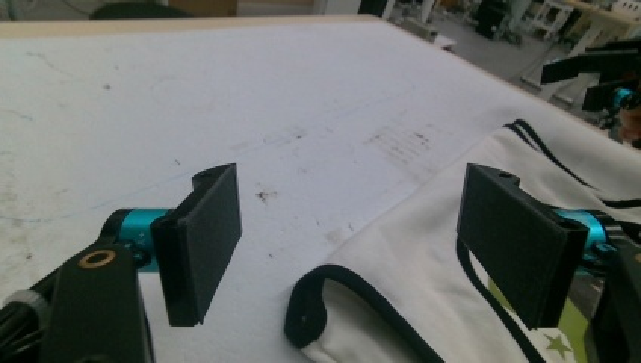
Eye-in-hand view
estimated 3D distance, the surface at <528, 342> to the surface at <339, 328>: 10.4 centimetres
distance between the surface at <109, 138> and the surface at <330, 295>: 17.0 centimetres
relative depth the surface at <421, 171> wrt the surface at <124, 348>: 22.8 centimetres
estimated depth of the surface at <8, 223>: 15.1 centimetres
